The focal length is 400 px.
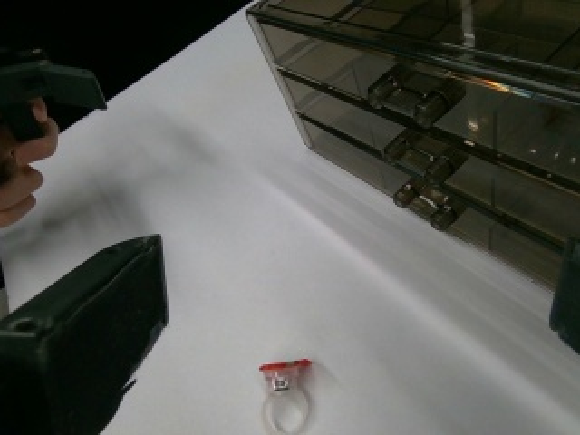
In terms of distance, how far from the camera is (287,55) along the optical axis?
0.218 metres

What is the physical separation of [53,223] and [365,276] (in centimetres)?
30.0

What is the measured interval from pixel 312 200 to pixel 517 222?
13.2cm

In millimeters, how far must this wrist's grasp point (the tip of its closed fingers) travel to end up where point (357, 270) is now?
108

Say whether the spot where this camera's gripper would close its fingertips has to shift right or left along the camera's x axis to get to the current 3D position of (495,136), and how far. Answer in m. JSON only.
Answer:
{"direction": "right", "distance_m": 0.056}

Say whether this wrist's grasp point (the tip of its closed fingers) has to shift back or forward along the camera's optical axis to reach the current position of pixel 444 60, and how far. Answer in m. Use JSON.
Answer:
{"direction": "forward", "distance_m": 0.018}

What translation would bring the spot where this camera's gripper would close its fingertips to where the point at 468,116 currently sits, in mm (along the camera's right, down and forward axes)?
(48, -43, 27)

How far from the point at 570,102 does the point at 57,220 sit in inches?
15.60

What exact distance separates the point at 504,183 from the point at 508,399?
0.086 m

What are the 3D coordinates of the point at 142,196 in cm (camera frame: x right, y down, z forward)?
(-12.4, -1.8, 34.3)

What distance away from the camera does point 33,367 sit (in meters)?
0.049

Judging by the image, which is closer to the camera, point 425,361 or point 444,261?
point 425,361

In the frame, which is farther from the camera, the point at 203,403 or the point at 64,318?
the point at 203,403

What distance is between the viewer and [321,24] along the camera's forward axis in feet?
0.586

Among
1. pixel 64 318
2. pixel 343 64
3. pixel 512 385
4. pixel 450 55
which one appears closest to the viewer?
pixel 64 318

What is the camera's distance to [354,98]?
0.197m

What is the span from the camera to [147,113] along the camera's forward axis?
0.437m

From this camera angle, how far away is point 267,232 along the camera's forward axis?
0.260 m

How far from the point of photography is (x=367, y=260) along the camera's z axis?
0.217 metres

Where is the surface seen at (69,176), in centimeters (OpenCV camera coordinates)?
(-22.1, -4.1, 41.4)

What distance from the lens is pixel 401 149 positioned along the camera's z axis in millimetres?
183

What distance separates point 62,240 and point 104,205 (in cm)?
4.4

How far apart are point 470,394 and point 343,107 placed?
150 millimetres

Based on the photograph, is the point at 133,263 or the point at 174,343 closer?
the point at 133,263

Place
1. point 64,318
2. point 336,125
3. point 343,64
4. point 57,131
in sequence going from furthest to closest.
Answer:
point 57,131 > point 336,125 > point 343,64 > point 64,318

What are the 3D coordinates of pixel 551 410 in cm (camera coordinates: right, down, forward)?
(10.0, 7.4, 14.3)

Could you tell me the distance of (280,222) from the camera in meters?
0.261
